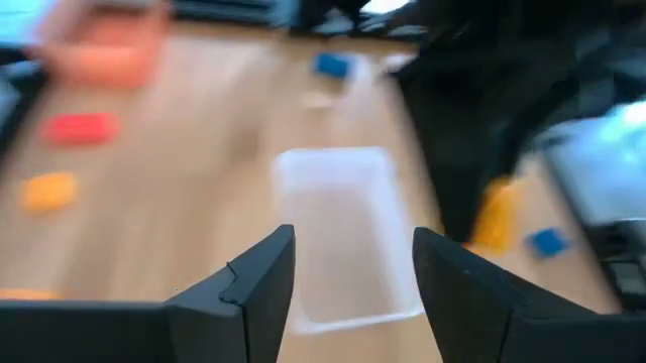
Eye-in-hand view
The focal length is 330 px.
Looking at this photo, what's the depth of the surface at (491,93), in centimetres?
It's 13.1 centimetres away.
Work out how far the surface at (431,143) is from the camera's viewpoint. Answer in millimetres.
Its depth is about 148 millimetres.
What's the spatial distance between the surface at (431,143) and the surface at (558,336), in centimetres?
I'd say 10.9 centimetres.
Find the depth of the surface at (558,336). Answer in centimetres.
Somewhere near 4.7 centimetres.
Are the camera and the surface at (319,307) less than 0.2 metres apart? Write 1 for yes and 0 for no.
0
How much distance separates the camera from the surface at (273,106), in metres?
Its depth is about 0.500 metres.
